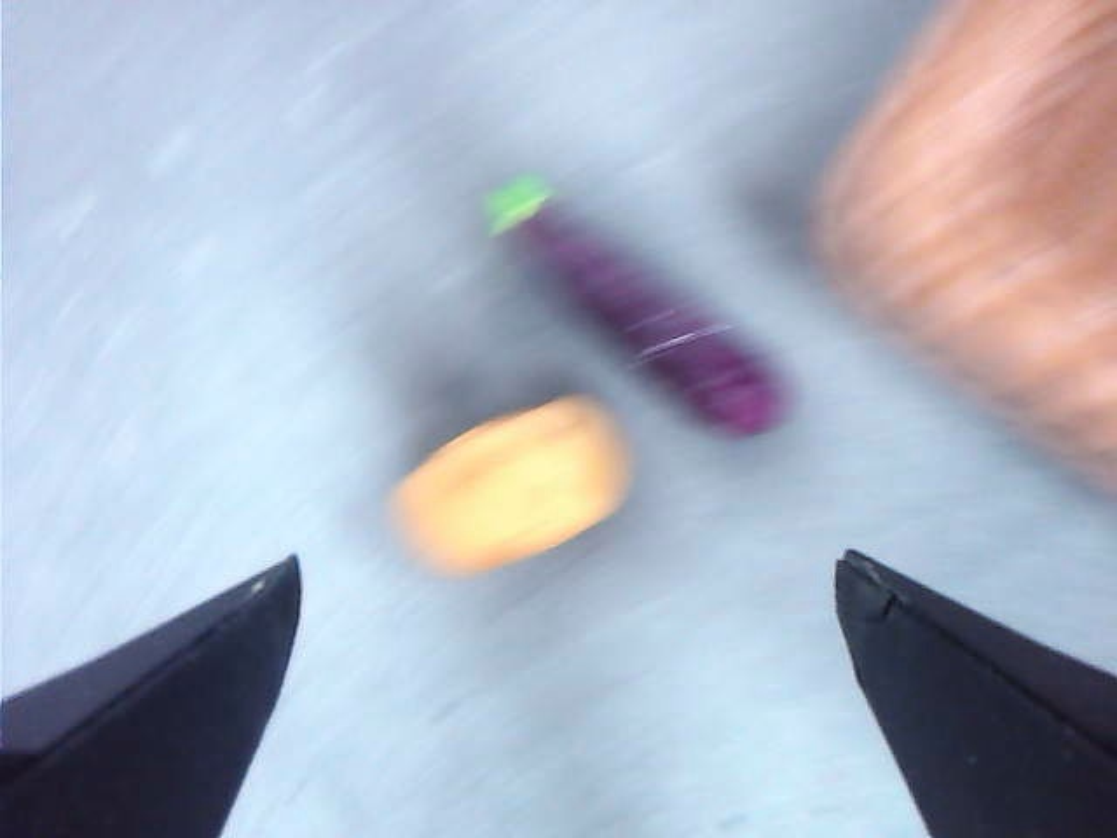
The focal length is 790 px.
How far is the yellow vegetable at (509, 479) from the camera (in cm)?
32.2
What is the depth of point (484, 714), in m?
0.337
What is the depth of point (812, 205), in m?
0.369
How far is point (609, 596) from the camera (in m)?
0.341
